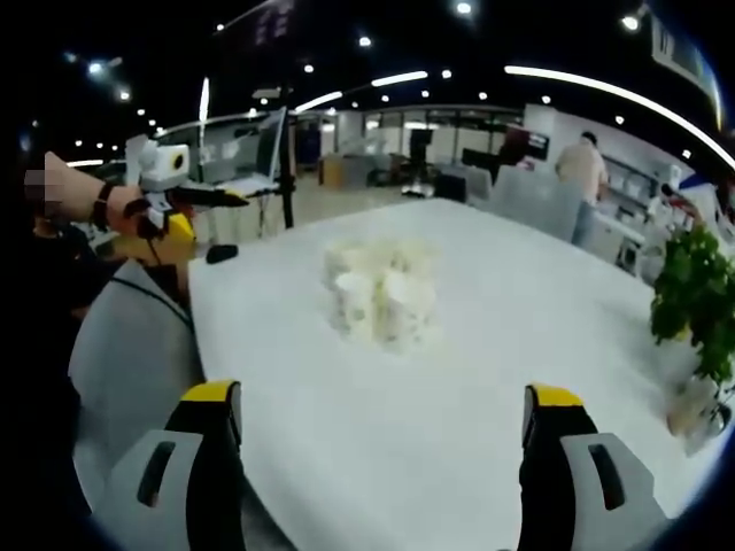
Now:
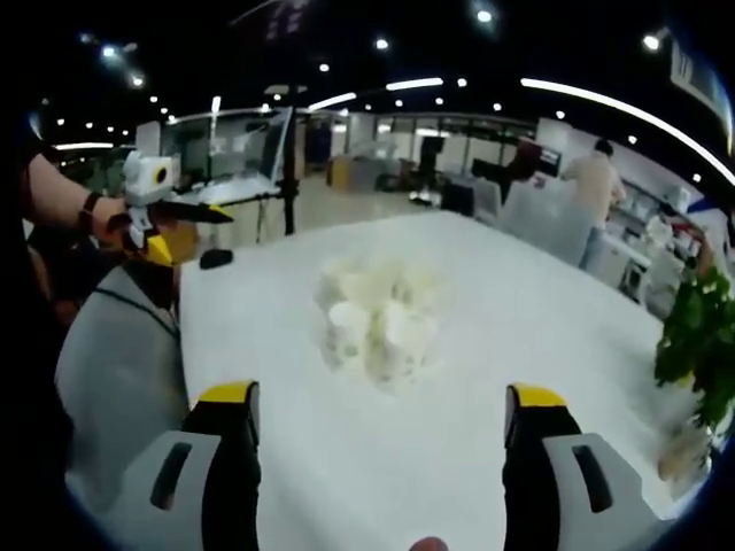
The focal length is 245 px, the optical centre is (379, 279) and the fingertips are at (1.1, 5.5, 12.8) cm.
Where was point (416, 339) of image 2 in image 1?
[419, 301]
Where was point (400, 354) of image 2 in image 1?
[404, 311]
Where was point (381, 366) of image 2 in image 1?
[387, 327]
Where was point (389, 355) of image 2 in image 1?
[394, 314]
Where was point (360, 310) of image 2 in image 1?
[363, 278]
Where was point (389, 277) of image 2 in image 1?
[388, 254]
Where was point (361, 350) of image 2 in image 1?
[367, 314]
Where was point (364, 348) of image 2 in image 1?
[370, 311]
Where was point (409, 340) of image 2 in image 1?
[411, 301]
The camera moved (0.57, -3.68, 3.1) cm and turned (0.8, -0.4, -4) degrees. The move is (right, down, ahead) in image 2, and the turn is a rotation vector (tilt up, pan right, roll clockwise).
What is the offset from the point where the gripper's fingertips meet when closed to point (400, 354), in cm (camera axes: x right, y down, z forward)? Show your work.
In image 1: (404, 311)
Lens distortion: small
Without the rotation = (404, 311) rotated by (-0.8, 0.4, 4) degrees = (403, 316)
Parallax in y = 316 - 354 = -38 px
Pixels from centre = 316 - 279 = 37 px
Depth = (focal length · move down - pixels from centre · move ahead) / parallax = (245 · (-3.68) - 37 · 3.1) / (-38) = (-901.6 - 114.7) / (-38) = -1016.3 / (-38) = 26.7 cm
Right of the camera ≈ 2.3 cm
Down from the camera ≈ 8.5 cm
From the fingertips = (right, down, depth) - fingertips = (2.3, 8.5, 26.7) - (1.1, 5.5, 12.8) = (1.2, 3.0, 13.9) cm
Between the fingers? no
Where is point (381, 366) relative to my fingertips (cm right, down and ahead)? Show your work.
In image 1: (387, 327)
Lens distortion: too large to triangulate
Estimated depth ≈ 28.3 cm
Right of the camera ≈ 0.2 cm
Down from the camera ≈ 10.6 cm
From the fingertips = (right, down, depth) - fingertips = (0.2, 10.6, 28.3) - (1.1, 5.5, 12.8) = (-0.9, 5.1, 15.5) cm
Between the fingers? no
